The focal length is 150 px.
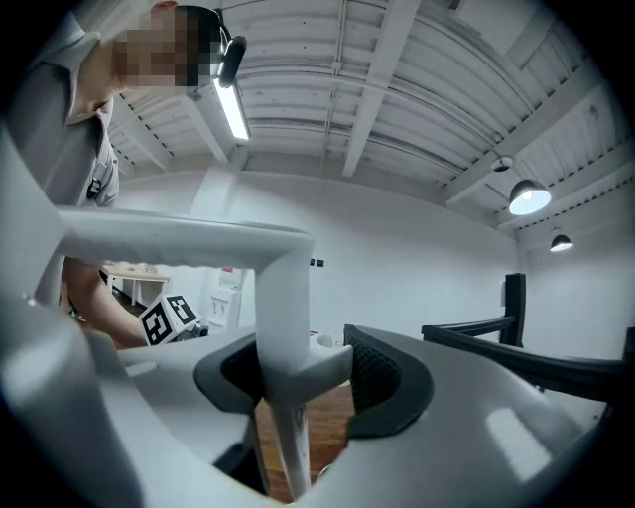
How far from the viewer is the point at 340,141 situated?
1.81 meters

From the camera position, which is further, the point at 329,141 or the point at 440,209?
the point at 440,209

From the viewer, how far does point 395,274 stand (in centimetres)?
194.4

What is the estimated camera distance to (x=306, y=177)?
6.935 feet

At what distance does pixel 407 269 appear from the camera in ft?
6.42

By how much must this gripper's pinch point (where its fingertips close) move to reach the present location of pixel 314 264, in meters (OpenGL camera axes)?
(0.000, -0.127, -1.851)

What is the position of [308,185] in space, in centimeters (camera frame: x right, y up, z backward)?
(-9.6, 98.3, -213.3)

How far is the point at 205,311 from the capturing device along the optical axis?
155.3cm

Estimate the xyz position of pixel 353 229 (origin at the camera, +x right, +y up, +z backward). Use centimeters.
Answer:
(54.6, 29.4, -204.0)

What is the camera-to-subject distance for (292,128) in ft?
5.50

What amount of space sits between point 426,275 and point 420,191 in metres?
1.40

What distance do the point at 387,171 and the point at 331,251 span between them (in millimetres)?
1680

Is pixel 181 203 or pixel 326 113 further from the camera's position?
pixel 181 203

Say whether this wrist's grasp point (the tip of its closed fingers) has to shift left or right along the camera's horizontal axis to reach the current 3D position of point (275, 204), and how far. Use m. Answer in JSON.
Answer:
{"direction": "left", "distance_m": 0.558}

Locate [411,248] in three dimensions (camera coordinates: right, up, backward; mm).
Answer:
(1441, 33, -2009)

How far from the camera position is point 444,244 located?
203.1 cm

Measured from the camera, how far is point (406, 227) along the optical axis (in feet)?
6.75

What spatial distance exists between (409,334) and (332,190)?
2.41 m

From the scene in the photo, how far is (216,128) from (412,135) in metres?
2.55

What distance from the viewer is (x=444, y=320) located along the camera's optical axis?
181.3 cm

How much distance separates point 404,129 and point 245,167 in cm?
238.3

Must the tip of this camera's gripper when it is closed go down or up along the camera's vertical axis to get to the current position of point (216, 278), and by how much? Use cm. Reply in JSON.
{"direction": "down", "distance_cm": 29.5}

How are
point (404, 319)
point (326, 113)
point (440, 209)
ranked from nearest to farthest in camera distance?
point (326, 113) < point (404, 319) < point (440, 209)

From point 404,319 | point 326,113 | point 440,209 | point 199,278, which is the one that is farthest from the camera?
point 440,209

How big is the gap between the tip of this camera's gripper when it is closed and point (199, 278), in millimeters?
2106

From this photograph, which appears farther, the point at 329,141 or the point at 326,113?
the point at 329,141

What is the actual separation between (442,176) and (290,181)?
252.4 centimetres
